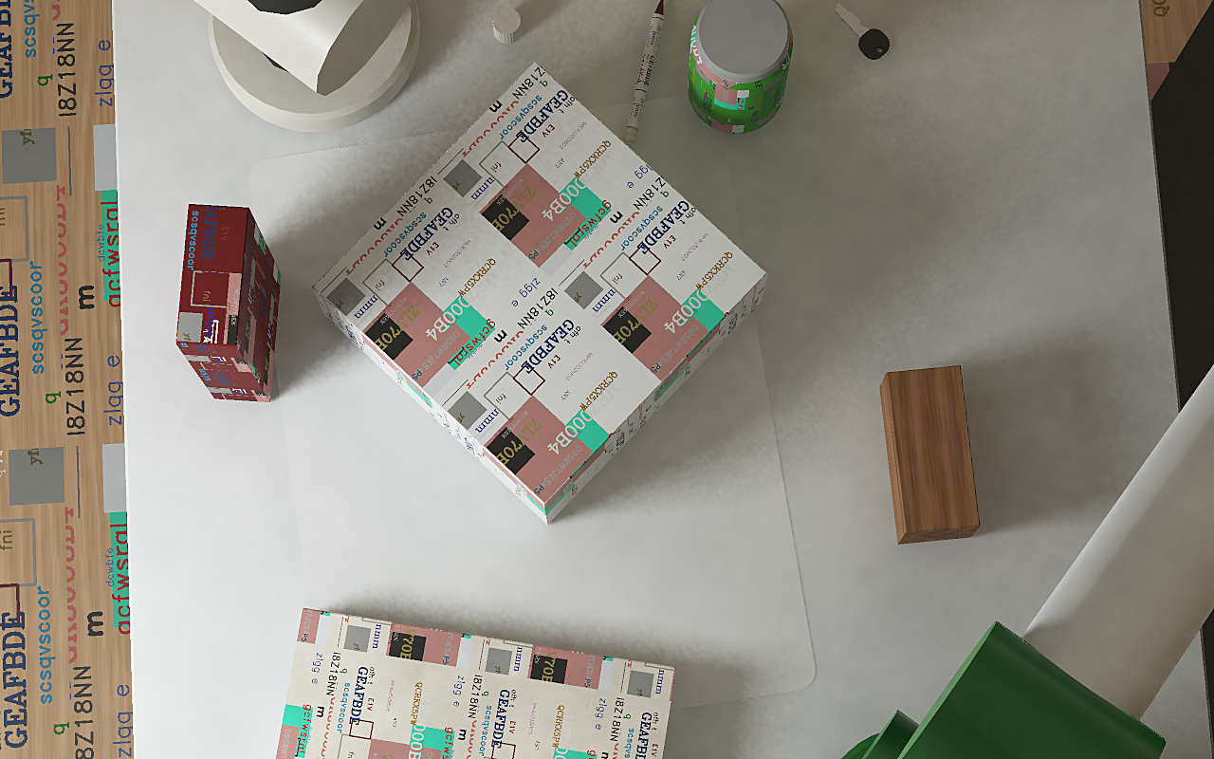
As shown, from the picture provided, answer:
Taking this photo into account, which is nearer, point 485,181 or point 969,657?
point 969,657

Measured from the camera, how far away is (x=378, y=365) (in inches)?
78.80

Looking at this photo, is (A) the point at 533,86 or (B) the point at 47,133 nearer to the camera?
(A) the point at 533,86

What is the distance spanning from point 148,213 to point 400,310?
0.21m

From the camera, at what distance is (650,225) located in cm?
193.6

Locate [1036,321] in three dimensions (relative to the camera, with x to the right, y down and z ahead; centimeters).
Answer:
(28.4, -3.9, 201.0)

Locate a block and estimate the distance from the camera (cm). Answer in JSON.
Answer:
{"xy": [928, 454], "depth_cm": 193.9}

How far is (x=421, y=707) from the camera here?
1927 millimetres

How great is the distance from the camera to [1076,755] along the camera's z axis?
1.30 meters

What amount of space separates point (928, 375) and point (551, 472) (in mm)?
253

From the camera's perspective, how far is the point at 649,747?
6.304 feet

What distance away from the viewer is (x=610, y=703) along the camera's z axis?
192.7 cm

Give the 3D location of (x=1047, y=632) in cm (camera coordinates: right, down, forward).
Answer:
(19.7, 11.3, 135.7)

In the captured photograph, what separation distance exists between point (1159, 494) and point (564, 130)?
65.3cm

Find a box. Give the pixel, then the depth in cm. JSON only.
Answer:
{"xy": [541, 291], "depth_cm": 192.8}

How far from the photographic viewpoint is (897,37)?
2048mm

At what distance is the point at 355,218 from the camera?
2.02 meters

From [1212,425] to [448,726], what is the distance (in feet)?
2.17

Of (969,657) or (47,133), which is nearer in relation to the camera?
(969,657)
